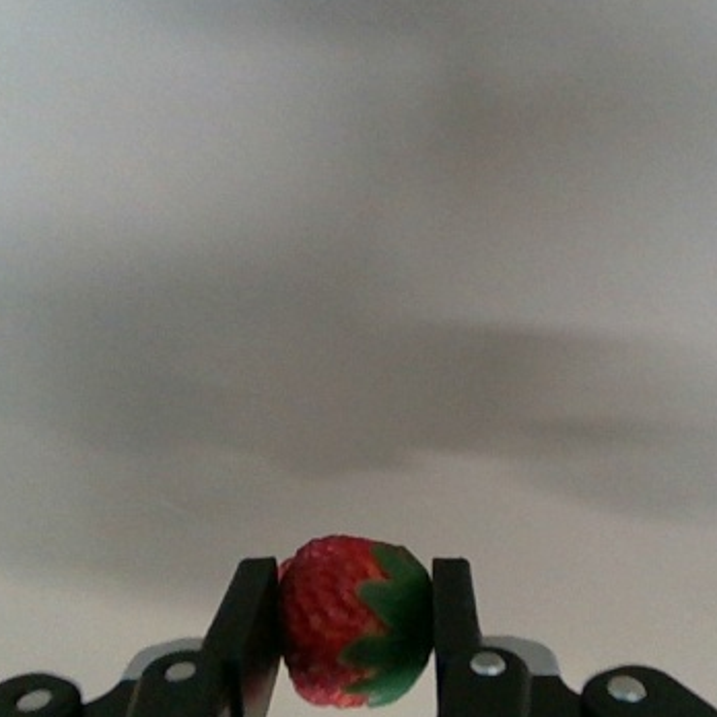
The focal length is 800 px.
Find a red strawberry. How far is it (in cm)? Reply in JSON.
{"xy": [353, 594], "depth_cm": 14.3}
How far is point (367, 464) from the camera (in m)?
0.228
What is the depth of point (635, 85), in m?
0.164
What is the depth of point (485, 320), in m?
0.198
